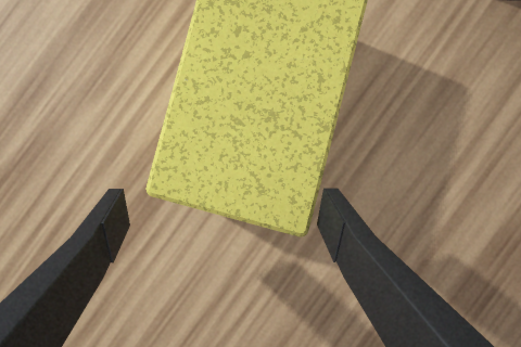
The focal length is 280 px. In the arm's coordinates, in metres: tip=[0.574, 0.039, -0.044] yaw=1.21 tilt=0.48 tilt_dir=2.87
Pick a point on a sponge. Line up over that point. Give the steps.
Sponge: pixel (257, 93)
Going straight down, the gripper lands at: (226, 196)
Offset right in the picture ≈ 0.013 m
Offset up in the picture ≈ 0.047 m
Picture right, in the arm's axes = (cos(yaw), sin(yaw)) = (cos(1.21), sin(1.21)) = (0.353, 0.936)
Picture up, in the arm's axes = (-sin(yaw), cos(yaw)) = (-0.936, 0.353)
Move = offset right × picture right + offset up × picture up = 0.013 × (0.353, 0.936) + 0.047 × (-0.936, 0.353) = (-0.039, 0.029) m
Target = tip + move = (0.574, 0.039) + (-0.039, 0.029) = (0.535, 0.068) m
Distance to move = √((-0.039)² + 0.029²) = 0.049 m
Lined up before moving (within 0.02 m)? 0.049 ≥ 0.02, so no
